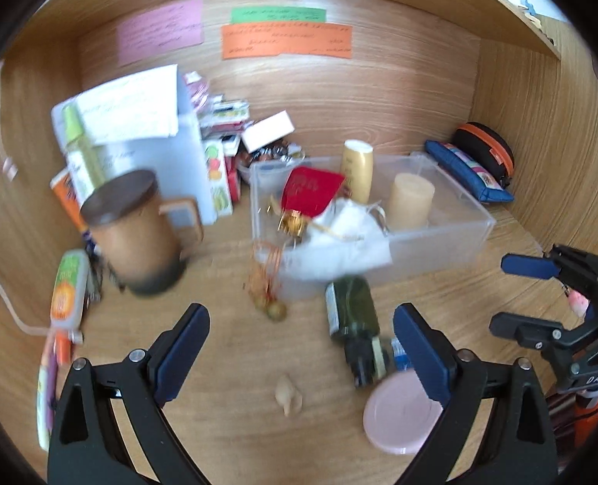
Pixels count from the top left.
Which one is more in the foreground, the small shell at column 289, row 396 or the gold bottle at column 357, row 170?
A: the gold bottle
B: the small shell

B

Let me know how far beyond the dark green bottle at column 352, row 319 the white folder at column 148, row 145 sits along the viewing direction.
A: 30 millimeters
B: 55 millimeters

B

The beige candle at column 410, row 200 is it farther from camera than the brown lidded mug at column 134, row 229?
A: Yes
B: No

A

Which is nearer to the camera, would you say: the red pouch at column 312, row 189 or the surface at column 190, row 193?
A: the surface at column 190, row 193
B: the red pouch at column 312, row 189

B

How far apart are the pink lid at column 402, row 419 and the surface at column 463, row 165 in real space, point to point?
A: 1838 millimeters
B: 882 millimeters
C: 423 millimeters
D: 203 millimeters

C

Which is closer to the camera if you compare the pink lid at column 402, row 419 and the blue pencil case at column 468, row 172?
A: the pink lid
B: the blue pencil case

A

